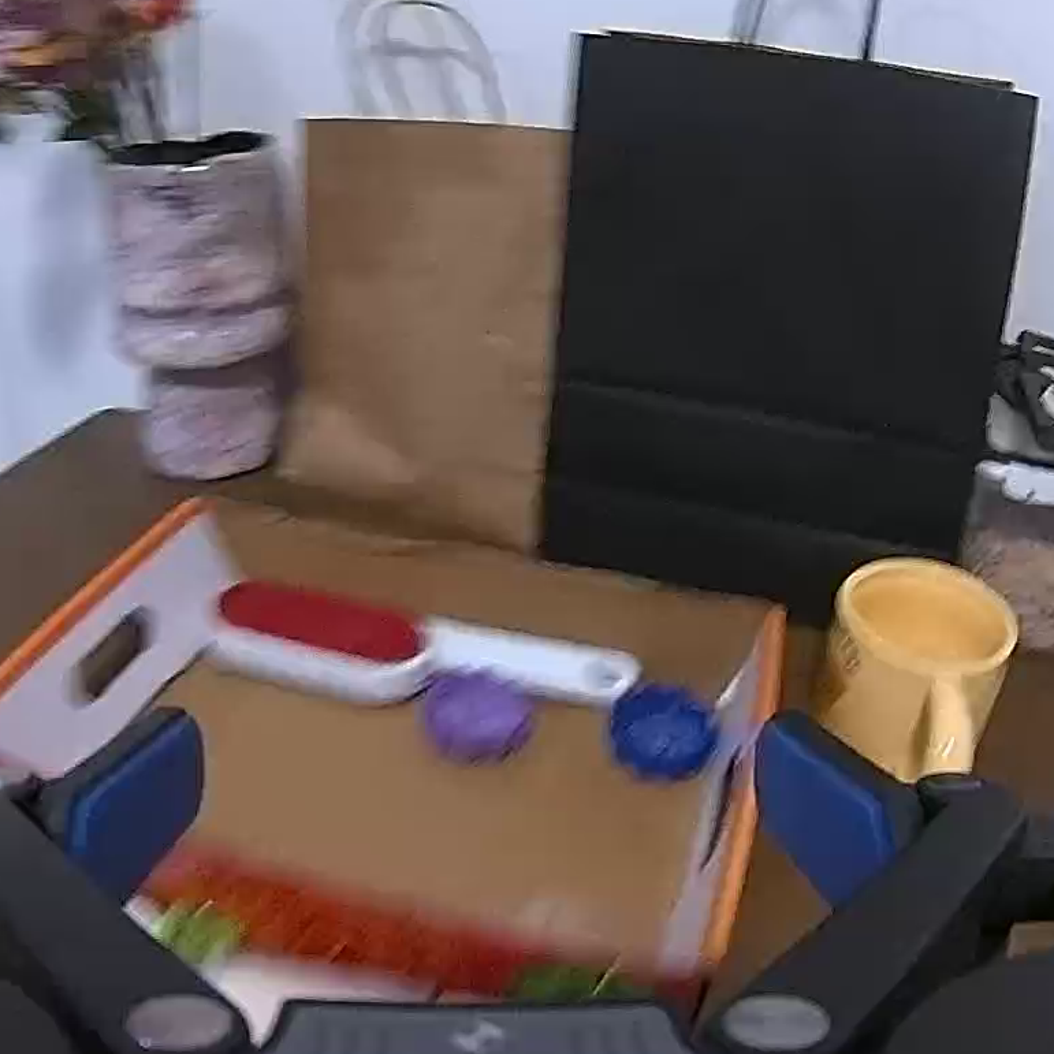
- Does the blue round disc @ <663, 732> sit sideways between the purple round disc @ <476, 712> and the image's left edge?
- No
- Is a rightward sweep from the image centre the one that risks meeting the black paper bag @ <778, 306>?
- Yes
